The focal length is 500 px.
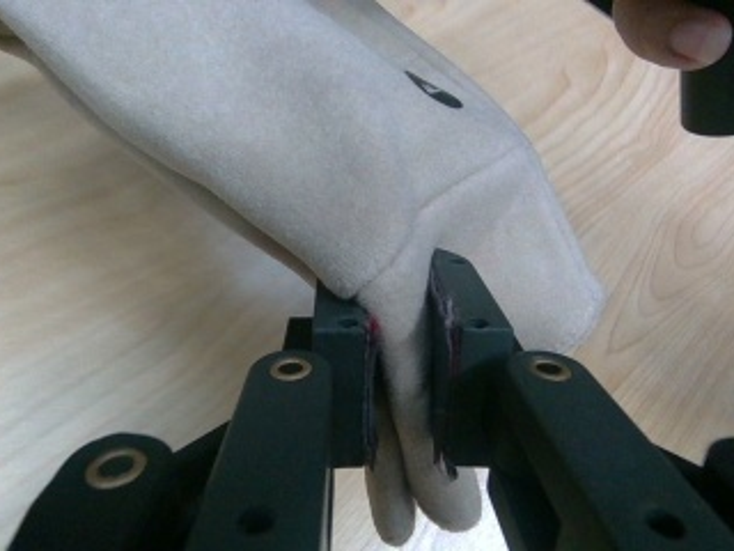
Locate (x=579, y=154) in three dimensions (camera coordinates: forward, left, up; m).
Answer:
(0.292, -0.122, 0.070)

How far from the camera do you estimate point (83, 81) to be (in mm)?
91

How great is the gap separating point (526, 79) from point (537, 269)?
23.6 centimetres

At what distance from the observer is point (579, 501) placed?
52 mm

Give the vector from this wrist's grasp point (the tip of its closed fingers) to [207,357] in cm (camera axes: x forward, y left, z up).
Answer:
(7.1, 6.5, -2.3)

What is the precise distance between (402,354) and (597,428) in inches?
1.49

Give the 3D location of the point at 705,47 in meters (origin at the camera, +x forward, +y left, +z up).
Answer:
(0.135, -0.089, 0.060)

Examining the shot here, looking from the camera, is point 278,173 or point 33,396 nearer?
point 278,173

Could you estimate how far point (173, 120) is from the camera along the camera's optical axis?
0.09m

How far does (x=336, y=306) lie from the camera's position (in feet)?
0.29

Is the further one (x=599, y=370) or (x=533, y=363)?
(x=599, y=370)

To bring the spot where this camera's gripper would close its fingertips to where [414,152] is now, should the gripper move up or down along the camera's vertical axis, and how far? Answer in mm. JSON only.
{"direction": "up", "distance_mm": 37}

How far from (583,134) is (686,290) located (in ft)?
0.35

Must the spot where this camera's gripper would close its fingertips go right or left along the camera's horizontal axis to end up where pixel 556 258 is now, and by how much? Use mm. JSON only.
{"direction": "right", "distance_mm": 44}

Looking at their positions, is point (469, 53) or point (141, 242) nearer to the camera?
point (141, 242)

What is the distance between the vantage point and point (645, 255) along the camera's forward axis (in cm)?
26.3

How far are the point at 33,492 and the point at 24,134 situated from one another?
155mm

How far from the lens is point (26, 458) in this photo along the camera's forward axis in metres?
0.15

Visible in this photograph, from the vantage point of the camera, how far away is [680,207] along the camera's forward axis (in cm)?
28.9

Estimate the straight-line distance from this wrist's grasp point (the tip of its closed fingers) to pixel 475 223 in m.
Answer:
0.03

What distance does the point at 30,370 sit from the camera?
0.552ft

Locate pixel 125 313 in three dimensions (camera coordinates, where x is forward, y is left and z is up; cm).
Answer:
(18.6, 9.3, -1.5)

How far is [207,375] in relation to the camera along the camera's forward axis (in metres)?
0.18

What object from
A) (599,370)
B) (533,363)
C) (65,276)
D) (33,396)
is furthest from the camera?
(599,370)

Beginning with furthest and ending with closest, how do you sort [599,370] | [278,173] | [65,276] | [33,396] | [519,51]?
[519,51] → [599,370] → [65,276] → [33,396] → [278,173]

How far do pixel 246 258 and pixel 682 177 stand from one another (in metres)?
0.26

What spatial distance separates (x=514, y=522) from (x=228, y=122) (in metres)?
0.08
